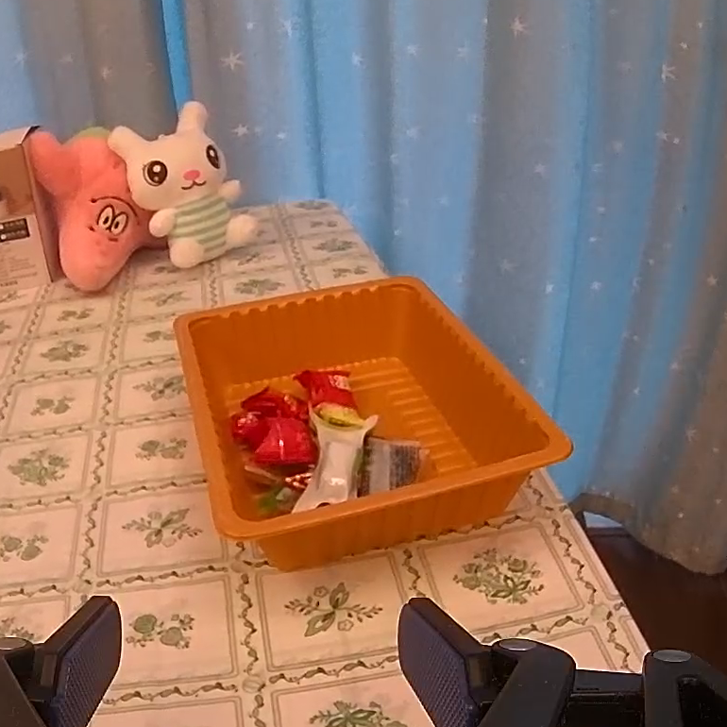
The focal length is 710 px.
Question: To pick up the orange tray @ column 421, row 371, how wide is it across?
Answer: roughly 21.6cm

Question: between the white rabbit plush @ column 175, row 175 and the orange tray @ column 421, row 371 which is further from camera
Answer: Looks like the white rabbit plush.

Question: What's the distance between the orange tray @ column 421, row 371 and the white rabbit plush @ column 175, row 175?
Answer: The distance is about 38.3cm.

